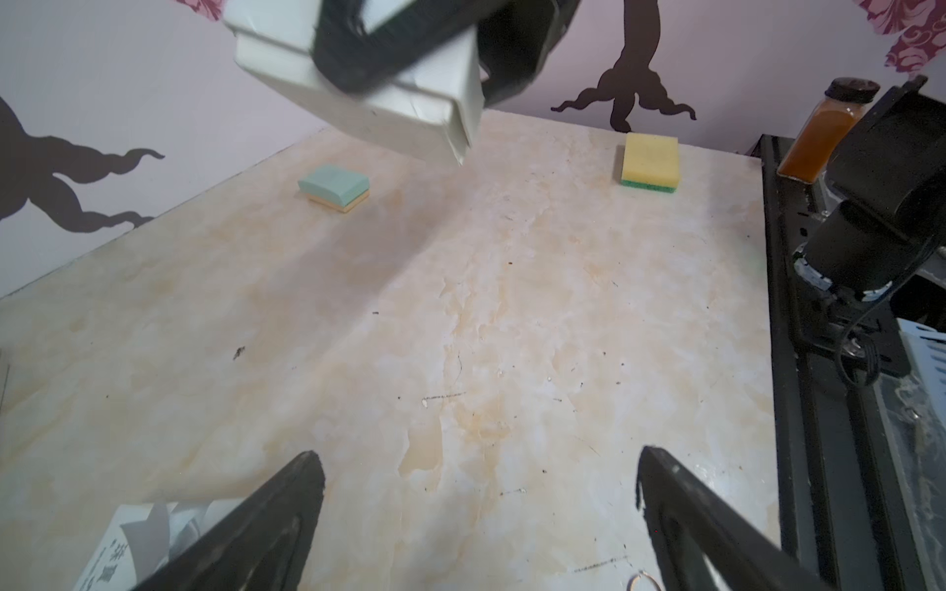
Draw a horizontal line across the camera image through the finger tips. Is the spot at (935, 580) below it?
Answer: Yes.
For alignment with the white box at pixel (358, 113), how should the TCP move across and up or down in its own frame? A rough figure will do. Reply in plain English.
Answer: To point right at the white box at pixel (358, 113), I need to shift 4 centimeters to the left and 9 centimeters up.
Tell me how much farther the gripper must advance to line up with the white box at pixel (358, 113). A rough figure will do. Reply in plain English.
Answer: Ignoring sideways offset, the white box at pixel (358, 113) is ahead of the fingertips along the approach axis by 6 centimeters.
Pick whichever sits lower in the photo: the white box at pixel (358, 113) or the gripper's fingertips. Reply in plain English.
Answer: In the photo, the gripper's fingertips appear lower than the white box at pixel (358, 113).
